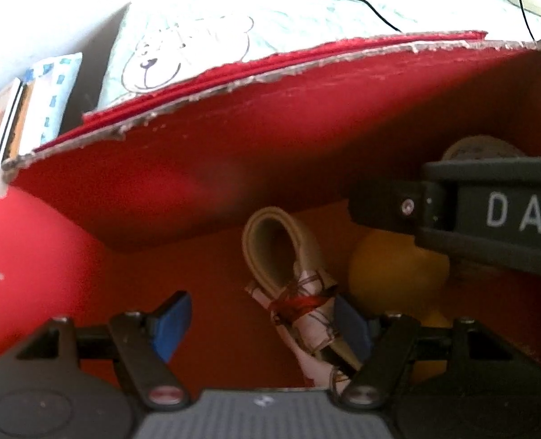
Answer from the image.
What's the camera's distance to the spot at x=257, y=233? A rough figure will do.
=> 0.19 metres
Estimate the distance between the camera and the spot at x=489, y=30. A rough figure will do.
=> 0.30 metres
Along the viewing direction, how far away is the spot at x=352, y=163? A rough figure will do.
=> 0.19 metres
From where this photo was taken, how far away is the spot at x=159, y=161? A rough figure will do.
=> 0.14 metres
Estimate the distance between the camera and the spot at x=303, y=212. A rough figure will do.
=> 0.23 metres
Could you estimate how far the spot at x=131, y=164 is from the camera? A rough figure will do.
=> 0.14 metres
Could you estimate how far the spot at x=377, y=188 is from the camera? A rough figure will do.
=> 0.11 metres
